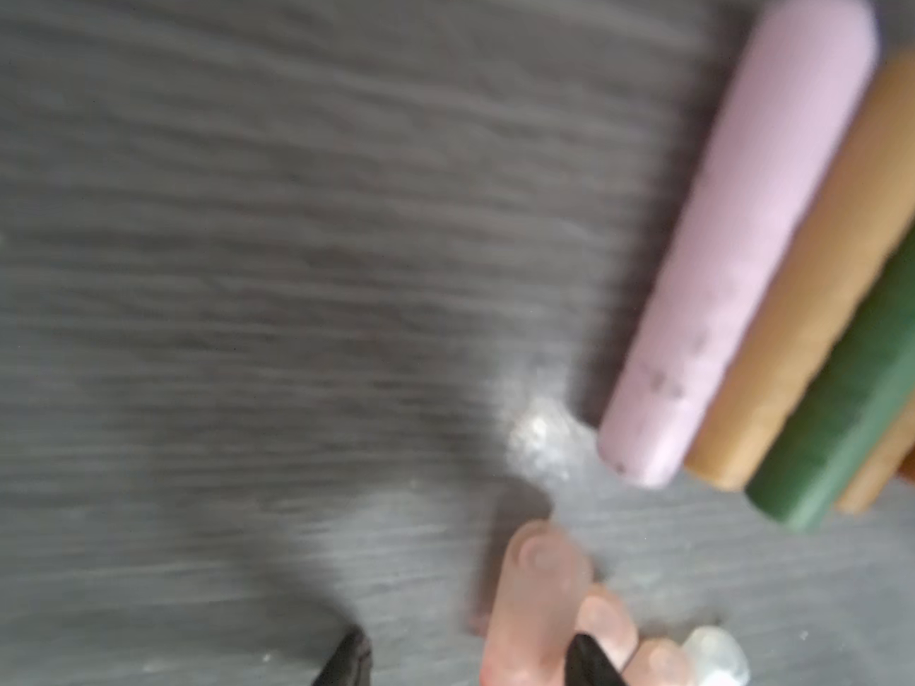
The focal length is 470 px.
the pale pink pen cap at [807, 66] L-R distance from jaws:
right: 3.7 cm
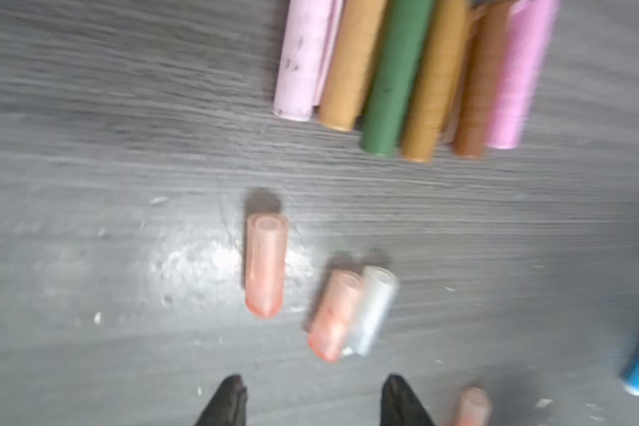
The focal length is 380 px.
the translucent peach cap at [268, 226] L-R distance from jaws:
left: 1.4 cm
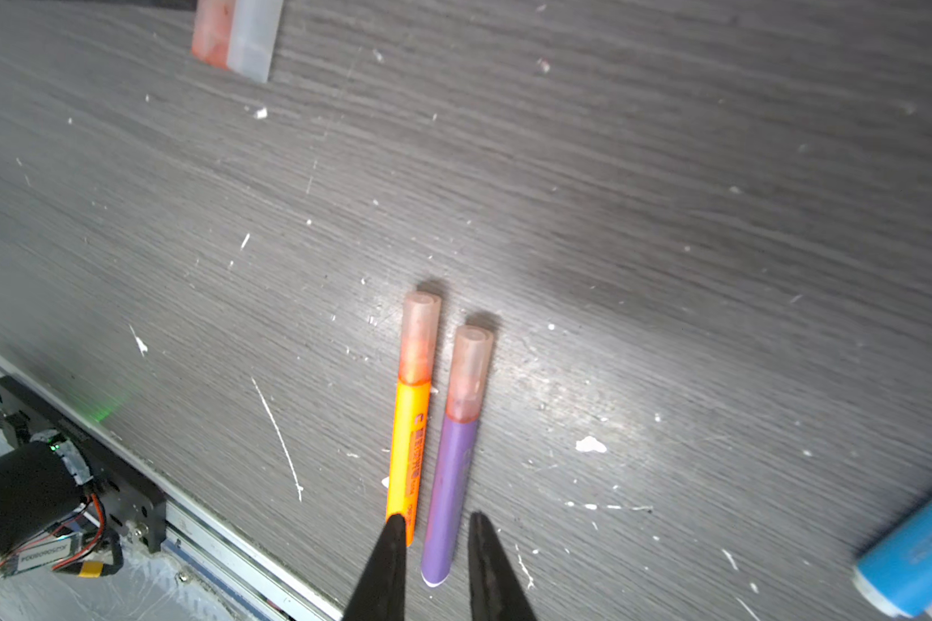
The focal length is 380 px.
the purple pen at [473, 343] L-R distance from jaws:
right: 1.4 cm
